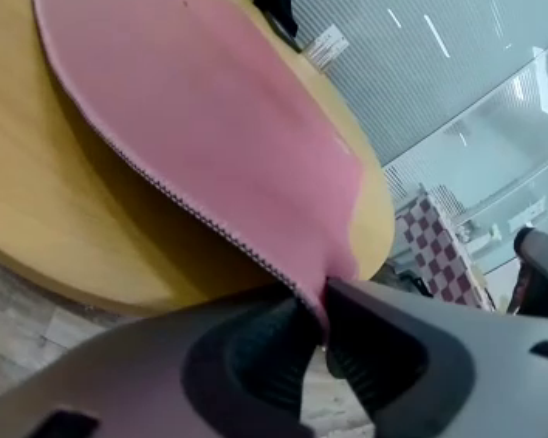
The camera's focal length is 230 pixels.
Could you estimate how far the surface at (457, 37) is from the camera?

Estimated at 64.8 cm.

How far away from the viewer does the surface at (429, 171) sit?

Estimated at 128.3 cm.

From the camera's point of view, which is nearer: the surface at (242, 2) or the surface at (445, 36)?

The surface at (242, 2) is nearer the lens.

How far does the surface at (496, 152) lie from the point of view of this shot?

About 111.3 cm.

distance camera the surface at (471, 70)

Depth: 74.8 cm.

